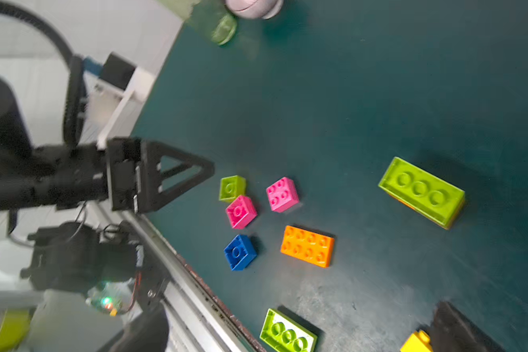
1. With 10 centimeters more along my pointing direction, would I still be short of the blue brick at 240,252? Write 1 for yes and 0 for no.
1
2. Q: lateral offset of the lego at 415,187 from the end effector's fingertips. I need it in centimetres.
right by 11.1
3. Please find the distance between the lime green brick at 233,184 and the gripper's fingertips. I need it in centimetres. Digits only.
32.0
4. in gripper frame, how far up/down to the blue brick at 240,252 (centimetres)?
down by 16.5
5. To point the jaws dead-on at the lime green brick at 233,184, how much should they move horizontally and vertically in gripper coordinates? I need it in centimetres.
left by 9.5 / down by 11.4
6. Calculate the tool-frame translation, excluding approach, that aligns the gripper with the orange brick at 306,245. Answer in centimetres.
right by 1.2 / down by 13.3
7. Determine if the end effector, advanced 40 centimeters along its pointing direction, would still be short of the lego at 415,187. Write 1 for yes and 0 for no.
0
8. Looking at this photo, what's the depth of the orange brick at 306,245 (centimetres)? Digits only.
31.8
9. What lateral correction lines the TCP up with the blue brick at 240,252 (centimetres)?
left by 7.3
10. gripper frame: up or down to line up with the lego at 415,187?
down
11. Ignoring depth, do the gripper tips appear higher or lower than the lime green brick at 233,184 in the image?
lower
